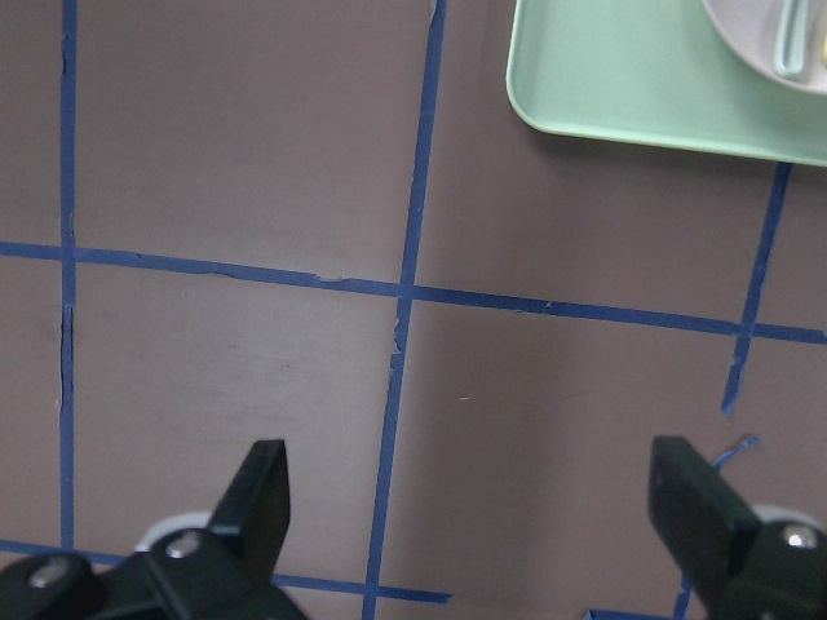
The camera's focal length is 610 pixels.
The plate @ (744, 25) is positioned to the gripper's right.
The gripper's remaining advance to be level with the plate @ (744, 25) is 0.265 m.
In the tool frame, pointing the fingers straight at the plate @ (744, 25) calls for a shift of 0.185 m to the right and 0.167 m up.
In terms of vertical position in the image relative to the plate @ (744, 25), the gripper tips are further down.
